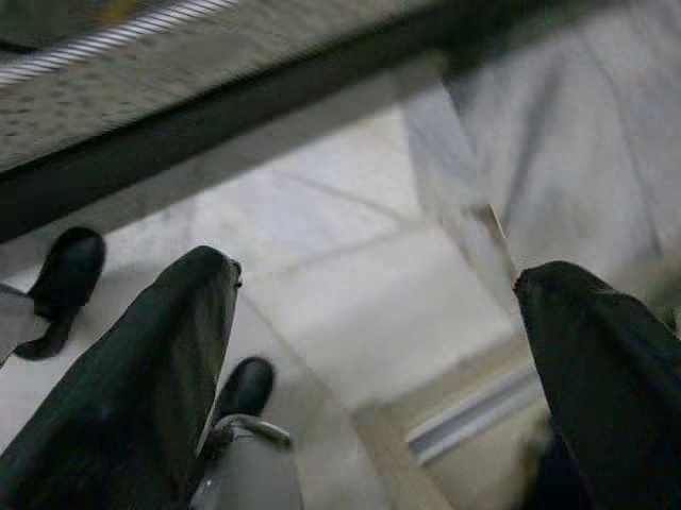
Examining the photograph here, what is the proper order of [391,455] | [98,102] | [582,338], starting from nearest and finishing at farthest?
1. [582,338]
2. [98,102]
3. [391,455]

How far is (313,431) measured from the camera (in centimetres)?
64.3

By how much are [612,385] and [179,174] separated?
623 mm

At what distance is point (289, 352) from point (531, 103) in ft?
1.81

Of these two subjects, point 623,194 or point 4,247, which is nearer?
point 4,247

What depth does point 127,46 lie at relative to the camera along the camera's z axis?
0.29 meters

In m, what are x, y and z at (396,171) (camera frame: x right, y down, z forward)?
(0.086, -0.127, 0.667)

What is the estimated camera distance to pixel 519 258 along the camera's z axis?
0.70 m

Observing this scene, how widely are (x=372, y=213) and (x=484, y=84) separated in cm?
27.6

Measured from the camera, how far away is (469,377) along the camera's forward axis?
0.61 metres

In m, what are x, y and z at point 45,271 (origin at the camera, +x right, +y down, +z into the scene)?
(-0.400, 0.024, 0.580)

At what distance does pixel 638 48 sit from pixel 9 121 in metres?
0.92

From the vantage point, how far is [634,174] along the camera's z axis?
29.05 inches

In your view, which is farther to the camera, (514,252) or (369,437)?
(514,252)

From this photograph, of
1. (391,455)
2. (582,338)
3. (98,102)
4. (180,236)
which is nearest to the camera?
(582,338)

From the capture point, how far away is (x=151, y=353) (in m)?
0.06

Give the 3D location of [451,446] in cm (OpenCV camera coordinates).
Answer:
(15.2, 26.5, 58.8)

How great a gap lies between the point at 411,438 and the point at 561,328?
0.55m

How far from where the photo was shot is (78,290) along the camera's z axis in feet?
1.90

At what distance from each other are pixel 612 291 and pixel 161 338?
0.266ft

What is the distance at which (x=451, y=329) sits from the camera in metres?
0.69

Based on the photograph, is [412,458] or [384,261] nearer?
[412,458]

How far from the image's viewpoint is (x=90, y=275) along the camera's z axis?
59.1 cm
